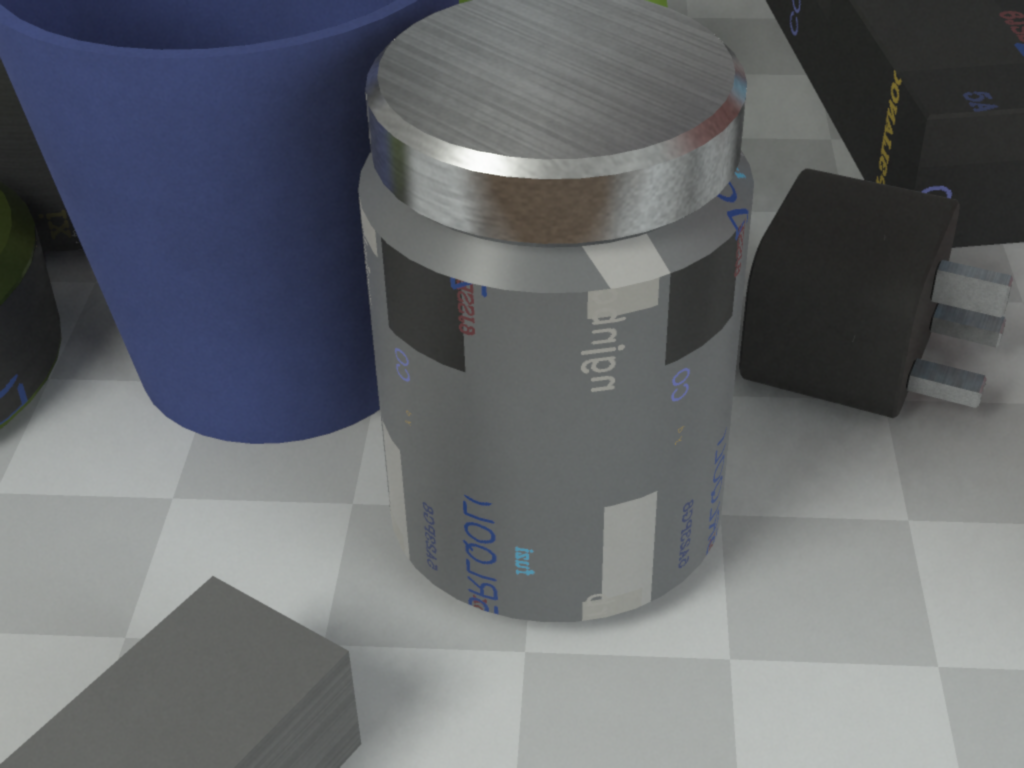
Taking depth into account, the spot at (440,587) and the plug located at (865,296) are 10.2 cm apart.
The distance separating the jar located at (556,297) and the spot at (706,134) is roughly 3.2 cm.
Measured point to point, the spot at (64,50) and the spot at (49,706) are 11.3 cm apart.
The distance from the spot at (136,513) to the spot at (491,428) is 9.5 cm.
